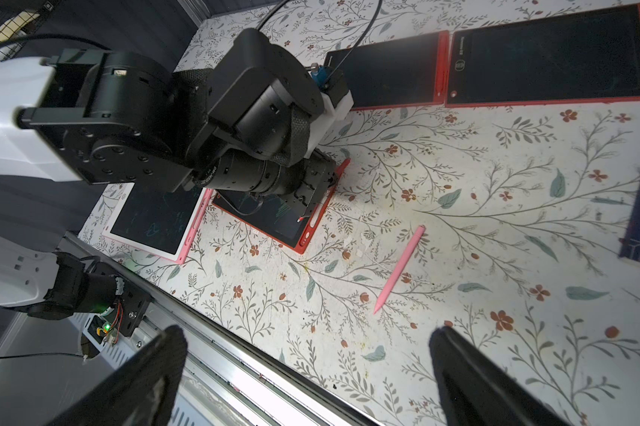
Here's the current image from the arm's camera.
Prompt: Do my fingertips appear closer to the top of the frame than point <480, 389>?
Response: yes

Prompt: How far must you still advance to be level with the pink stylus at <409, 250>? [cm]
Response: 19.8 cm

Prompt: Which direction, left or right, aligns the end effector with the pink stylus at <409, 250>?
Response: right

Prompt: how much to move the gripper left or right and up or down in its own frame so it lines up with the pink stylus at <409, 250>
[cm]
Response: 12.2 cm to the right, 11.3 cm down

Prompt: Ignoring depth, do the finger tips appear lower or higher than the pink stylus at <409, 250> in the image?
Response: lower

